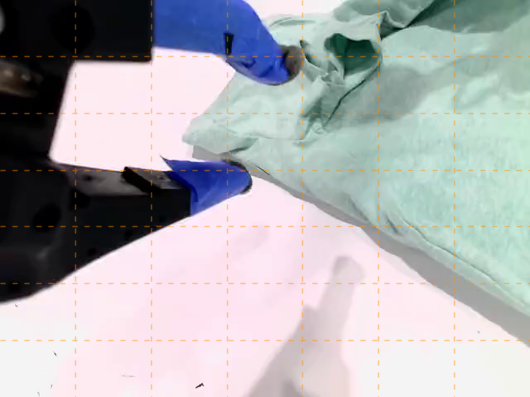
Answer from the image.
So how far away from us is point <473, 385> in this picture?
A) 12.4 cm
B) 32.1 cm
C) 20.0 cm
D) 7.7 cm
A
